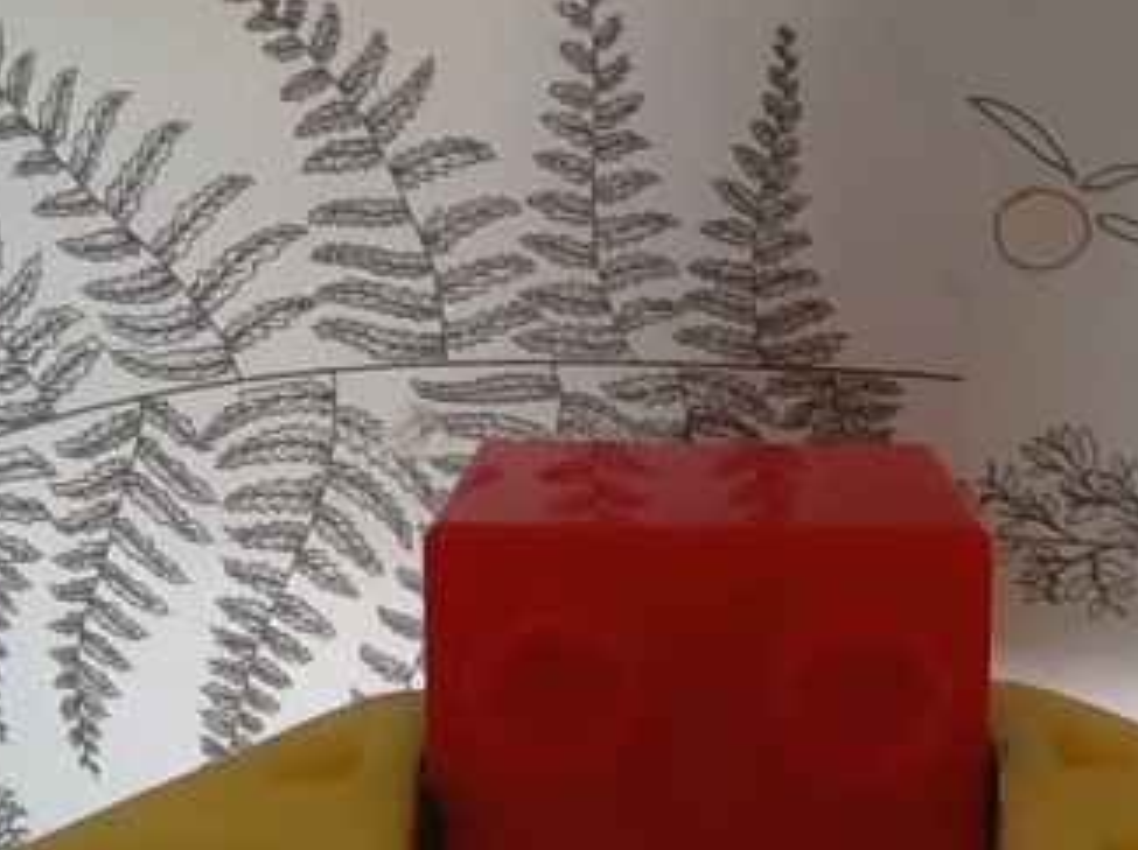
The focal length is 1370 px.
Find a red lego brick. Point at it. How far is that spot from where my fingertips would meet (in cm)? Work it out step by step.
Where the fingertips would meet: at (699, 760), depth ≈ 9.3 cm
Red lego brick: at (709, 659), depth ≈ 7.8 cm
Ahead = object depth - fingertip depth = 7.8 - 9.3 = -1.5 cm
Right of the fingertips ≈ 0.0 cm
Down from the fingertips ≈ -1.2 cm
Distance = sqrt(ahead^2 + right^2 + down^2) = sqrt((-1.5)^2 + 0.0^2 + (-1.2)^2) = 1.9 cm
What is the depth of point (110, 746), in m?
0.16
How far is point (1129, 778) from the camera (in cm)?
7.7
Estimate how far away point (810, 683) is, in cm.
7.8
